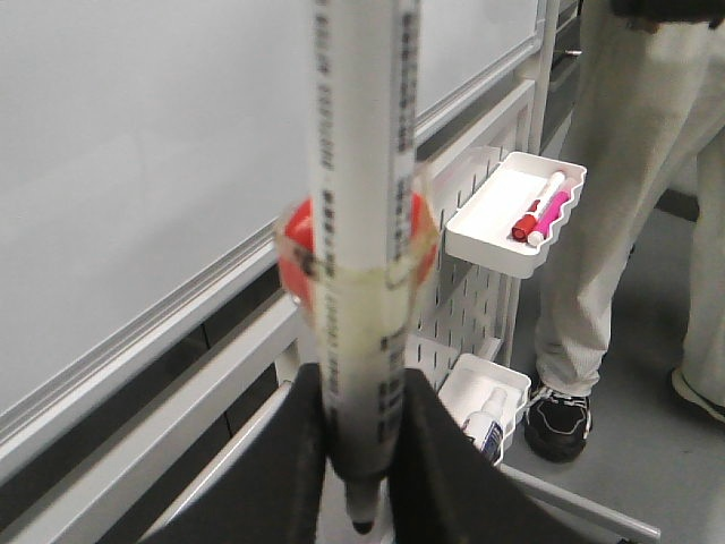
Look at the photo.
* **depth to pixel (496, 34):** 48 centimetres.
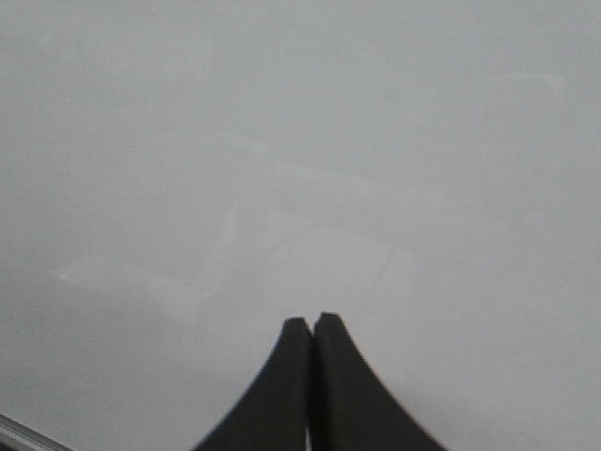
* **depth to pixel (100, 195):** 31 centimetres.
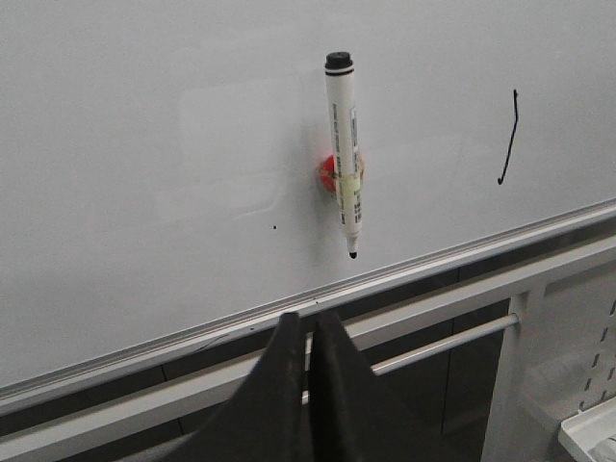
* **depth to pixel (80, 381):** 29 centimetres.
